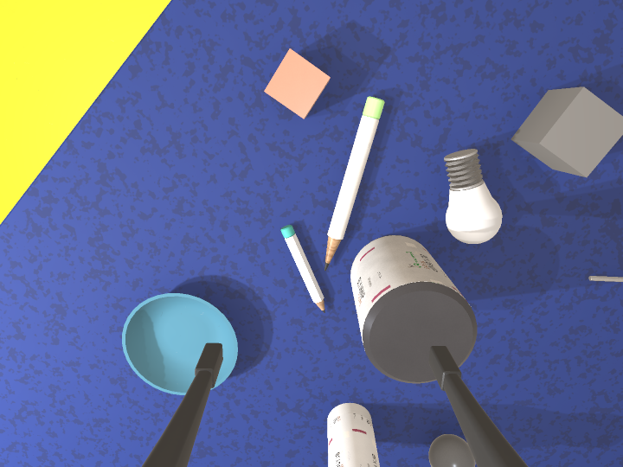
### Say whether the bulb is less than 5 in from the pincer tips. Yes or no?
No

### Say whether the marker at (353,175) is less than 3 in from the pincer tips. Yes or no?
No

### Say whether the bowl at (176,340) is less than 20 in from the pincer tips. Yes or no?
Yes

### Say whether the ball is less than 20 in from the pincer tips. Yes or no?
Yes

